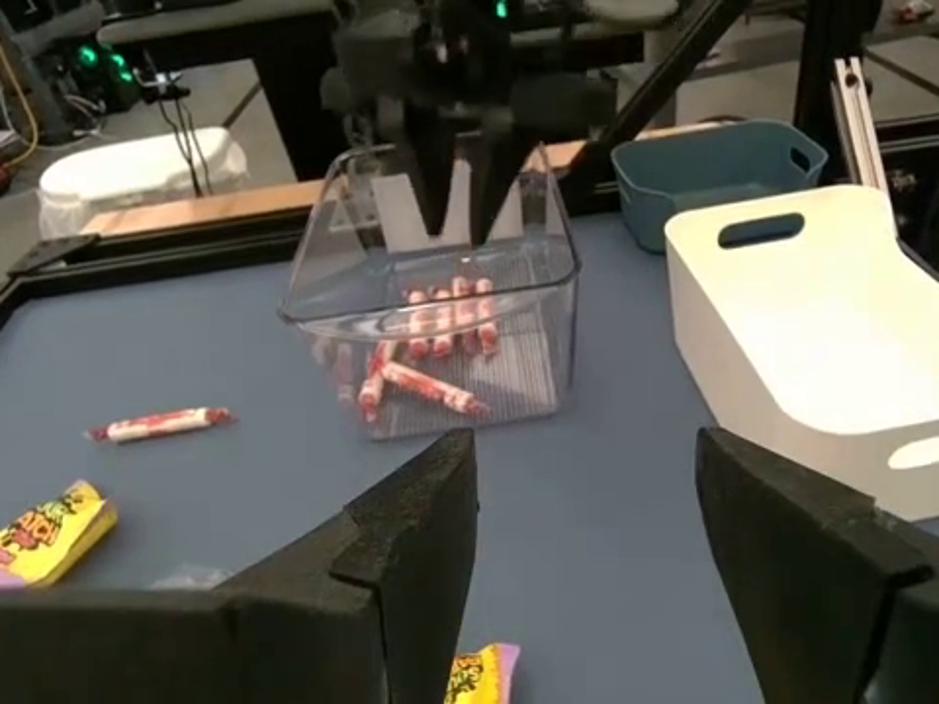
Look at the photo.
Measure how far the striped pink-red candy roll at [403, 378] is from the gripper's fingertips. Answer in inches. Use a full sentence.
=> The striped pink-red candy roll at [403, 378] is located 9.6 inches from the end effector's fingertips.
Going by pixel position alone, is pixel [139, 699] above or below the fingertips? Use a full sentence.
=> Pixel [139, 699] appears below the fingertips in the picture.
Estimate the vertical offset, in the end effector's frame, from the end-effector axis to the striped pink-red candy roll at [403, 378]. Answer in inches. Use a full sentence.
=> The TCP, moving up or down in the end effector's frame to center on the striped pink-red candy roll at [403, 378], needs to go 2.8 inches down.
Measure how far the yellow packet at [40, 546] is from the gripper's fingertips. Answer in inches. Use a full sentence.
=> The yellow packet at [40, 546] is located 13.7 inches from the end effector's fingertips.
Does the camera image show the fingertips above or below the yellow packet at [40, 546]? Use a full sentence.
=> The fingertips appear above the yellow packet at [40, 546] in the camera image.
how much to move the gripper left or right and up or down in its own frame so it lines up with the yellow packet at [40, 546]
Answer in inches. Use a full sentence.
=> To center the yellow packet at [40, 546] on the tool axis, the gripper moves 10.4 inches left and 5.8 inches down.
